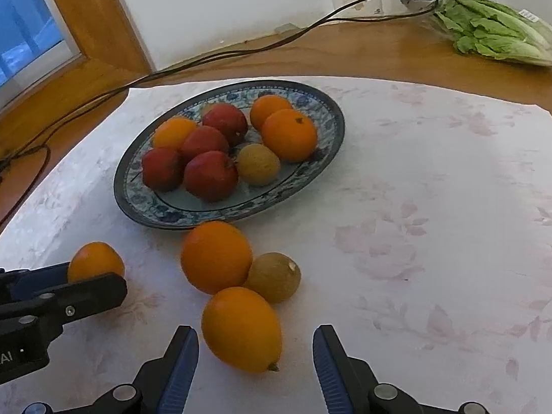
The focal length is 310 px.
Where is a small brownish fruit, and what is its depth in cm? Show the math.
Position in the image: (273, 277)
Opposite edges: (252, 262), (296, 291)
Apparent size = √((296 − 252)² + (291 − 262)²) = 53 px
Actual size ≈ 2.4 cm
Distance = focal length × actual size / apparent size = 310 × 2.4 / 53 = 14.0 cm
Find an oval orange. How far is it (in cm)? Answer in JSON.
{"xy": [240, 329], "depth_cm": 12.1}
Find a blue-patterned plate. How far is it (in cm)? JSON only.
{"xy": [322, 117], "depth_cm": 21.1}
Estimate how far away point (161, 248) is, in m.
0.190
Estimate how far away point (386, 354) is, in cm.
12.4
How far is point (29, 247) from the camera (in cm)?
23.7
